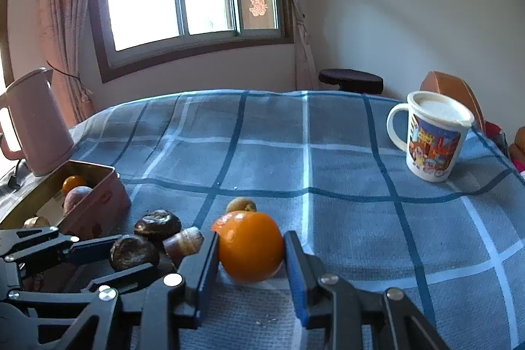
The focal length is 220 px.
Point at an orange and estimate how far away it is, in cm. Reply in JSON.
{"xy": [251, 246], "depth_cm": 10.4}
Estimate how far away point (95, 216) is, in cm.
19.2
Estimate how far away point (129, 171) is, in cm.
30.1
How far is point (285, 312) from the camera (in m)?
0.130
